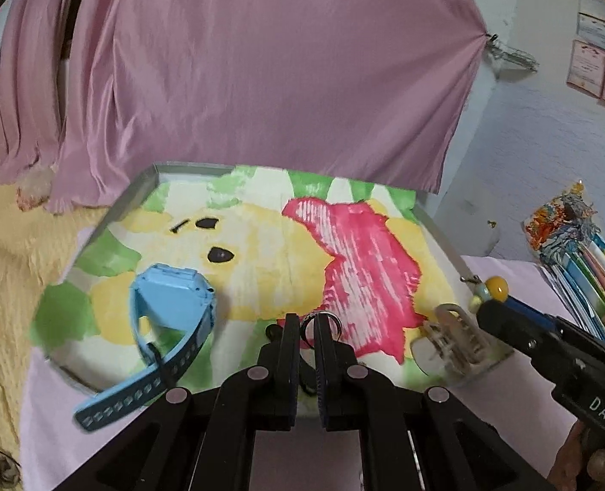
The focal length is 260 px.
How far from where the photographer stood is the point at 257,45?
25.05 inches

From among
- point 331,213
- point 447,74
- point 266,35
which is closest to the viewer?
point 331,213

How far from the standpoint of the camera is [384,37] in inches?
26.54

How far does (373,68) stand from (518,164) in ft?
2.499

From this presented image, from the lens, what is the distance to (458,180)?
1199mm

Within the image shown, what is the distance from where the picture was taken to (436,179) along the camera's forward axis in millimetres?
1093

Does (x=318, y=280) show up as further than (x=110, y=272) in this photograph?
Yes

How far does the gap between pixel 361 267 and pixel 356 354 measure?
0.322ft

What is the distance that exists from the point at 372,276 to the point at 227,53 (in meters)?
0.789

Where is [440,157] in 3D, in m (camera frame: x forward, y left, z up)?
(1.033, -0.628, 0.407)

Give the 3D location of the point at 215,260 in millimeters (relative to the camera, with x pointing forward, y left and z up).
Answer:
(209, 72, -12)

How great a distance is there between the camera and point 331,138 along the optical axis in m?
0.888

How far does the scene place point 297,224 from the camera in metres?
0.273

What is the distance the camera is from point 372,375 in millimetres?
72

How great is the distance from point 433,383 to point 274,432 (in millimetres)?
122

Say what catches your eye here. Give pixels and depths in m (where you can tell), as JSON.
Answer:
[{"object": "grey tray", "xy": [139, 184], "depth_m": 0.228}, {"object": "blue watch", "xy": [169, 303], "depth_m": 0.136}, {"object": "silver ring", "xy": [339, 325]}]

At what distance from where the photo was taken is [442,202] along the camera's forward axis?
1.311 metres

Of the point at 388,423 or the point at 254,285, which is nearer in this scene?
the point at 388,423
